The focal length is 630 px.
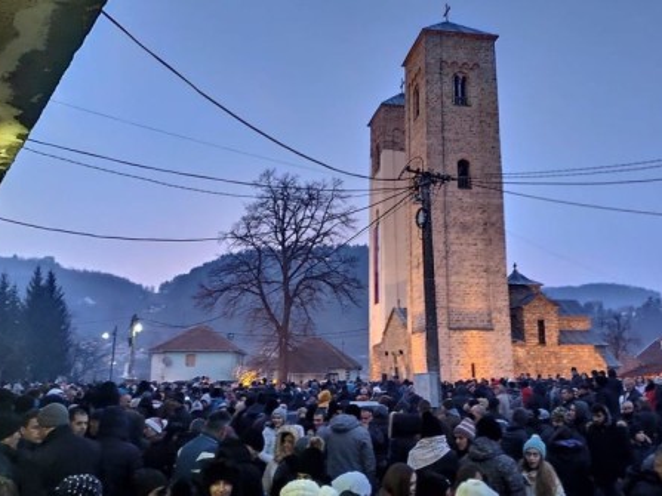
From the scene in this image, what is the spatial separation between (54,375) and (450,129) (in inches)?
1798

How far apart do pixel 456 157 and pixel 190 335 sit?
36.7 m

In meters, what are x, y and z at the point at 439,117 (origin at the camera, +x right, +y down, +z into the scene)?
(6.87, -8.27, 39.82)

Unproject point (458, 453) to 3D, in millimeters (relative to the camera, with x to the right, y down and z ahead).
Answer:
(1364, 2199, 6703)

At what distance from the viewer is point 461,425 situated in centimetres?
660

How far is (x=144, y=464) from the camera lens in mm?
6839

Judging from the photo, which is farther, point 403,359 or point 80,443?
point 403,359

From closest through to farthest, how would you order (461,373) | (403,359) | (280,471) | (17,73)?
1. (17,73)
2. (280,471)
3. (461,373)
4. (403,359)

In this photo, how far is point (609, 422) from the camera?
7.61 metres

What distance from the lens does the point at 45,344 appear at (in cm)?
6249

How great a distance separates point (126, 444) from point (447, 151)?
35743 mm

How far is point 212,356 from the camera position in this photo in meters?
62.8

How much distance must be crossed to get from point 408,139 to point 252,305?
54.5ft

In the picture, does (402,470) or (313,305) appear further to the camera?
(313,305)

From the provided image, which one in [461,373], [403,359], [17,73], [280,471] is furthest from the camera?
[403,359]

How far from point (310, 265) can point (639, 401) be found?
26.3 meters

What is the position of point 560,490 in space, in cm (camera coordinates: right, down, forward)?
(198, 210, 540)

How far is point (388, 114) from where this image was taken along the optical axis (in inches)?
2195

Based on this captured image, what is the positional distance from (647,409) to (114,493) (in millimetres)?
8233

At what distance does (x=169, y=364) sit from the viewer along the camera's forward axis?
62267 millimetres

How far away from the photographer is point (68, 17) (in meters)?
3.41

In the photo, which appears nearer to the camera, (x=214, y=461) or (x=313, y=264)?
(x=214, y=461)

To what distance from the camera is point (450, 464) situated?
568 cm
